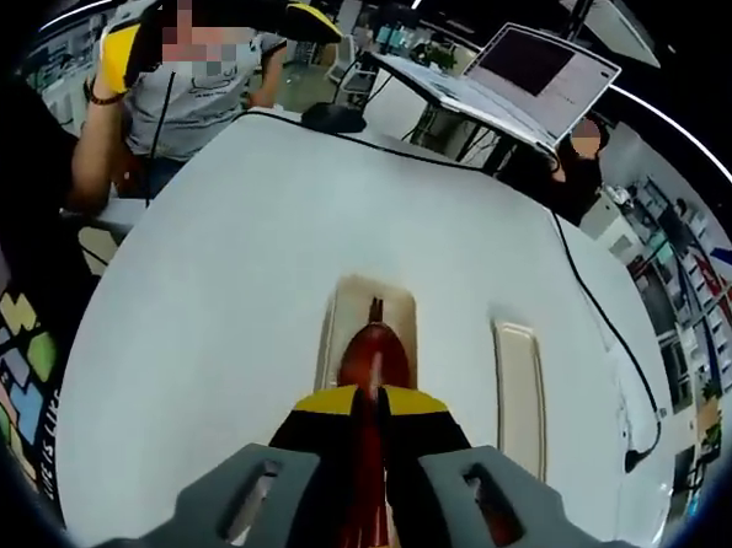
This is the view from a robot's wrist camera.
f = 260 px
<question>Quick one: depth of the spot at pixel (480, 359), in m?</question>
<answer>The spot at pixel (480, 359) is at a depth of 0.181 meters.</answer>
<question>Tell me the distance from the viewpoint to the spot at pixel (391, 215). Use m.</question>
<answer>The distance from the camera to the spot at pixel (391, 215) is 0.251 meters.</answer>
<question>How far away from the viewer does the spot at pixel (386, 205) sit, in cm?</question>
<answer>From the viewpoint of this photo, the spot at pixel (386, 205) is 25.9 centimeters away.</answer>
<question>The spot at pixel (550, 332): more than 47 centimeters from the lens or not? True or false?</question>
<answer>False.</answer>
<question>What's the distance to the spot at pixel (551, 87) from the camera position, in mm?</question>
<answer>The distance between the lens and the spot at pixel (551, 87) is 288 millimeters.</answer>
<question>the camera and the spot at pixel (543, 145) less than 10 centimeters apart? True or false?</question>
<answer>False.</answer>
